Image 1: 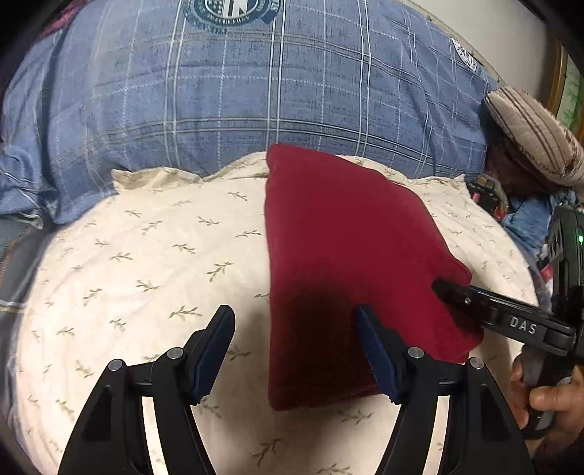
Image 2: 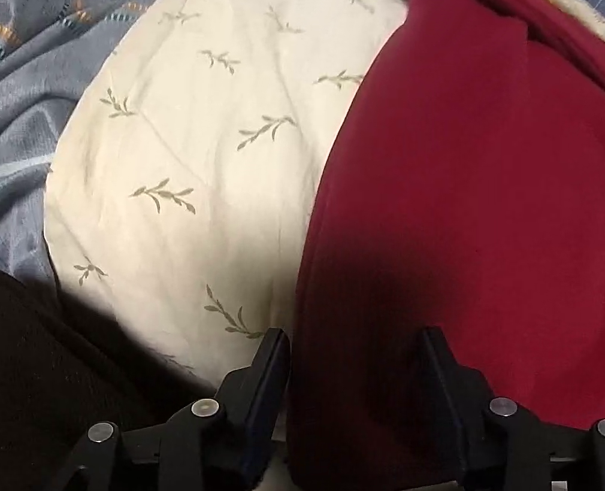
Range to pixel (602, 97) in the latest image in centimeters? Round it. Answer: Somewhere near 18cm.
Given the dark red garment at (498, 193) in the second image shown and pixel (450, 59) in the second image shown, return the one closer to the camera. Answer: Going with the dark red garment at (498, 193) in the second image shown.
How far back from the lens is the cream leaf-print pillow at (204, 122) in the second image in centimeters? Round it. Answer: It's about 12cm away.
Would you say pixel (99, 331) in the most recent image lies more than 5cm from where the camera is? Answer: Yes.
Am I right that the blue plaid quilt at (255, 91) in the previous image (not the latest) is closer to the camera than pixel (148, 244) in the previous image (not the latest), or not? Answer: No.
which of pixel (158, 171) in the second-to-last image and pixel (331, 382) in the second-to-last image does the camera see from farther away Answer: That's pixel (158, 171) in the second-to-last image.
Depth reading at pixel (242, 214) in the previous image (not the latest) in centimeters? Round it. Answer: 25cm from the camera.
